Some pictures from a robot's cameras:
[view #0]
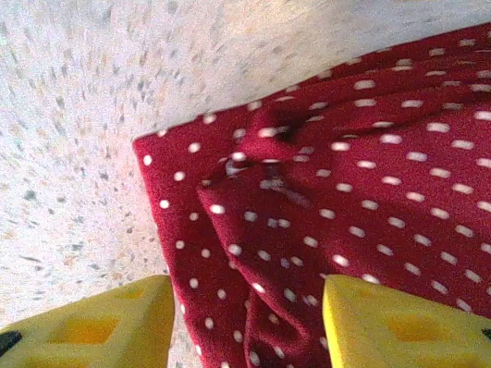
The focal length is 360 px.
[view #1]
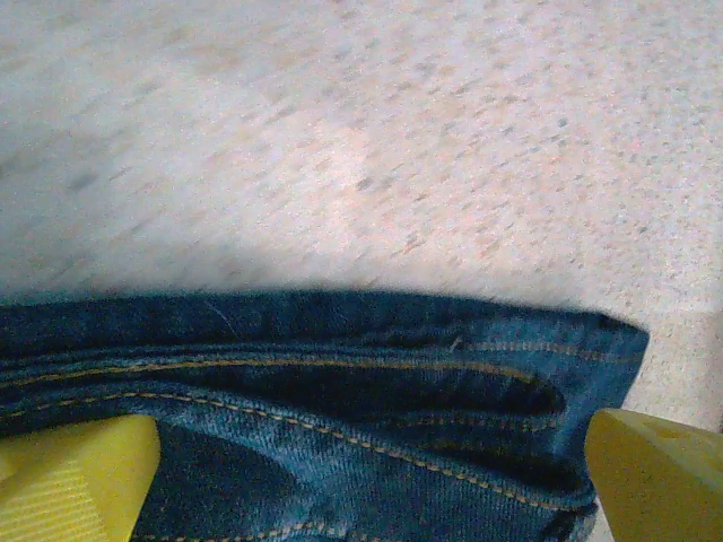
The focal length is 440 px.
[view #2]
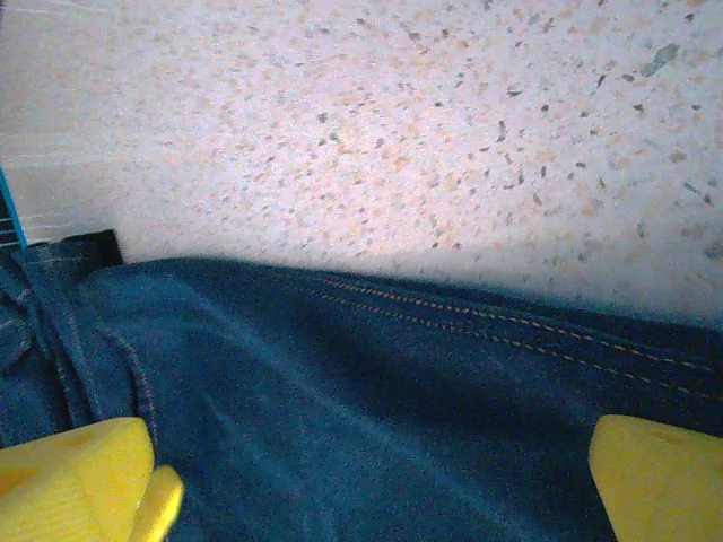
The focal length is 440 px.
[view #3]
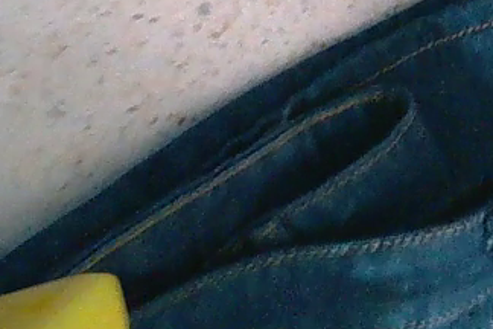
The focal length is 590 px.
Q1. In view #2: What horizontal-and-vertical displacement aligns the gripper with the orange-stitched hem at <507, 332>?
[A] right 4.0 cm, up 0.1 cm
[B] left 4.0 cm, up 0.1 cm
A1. A

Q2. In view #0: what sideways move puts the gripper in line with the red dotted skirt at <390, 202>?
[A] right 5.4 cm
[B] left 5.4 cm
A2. A

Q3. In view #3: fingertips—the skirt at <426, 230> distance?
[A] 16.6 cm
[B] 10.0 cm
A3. B

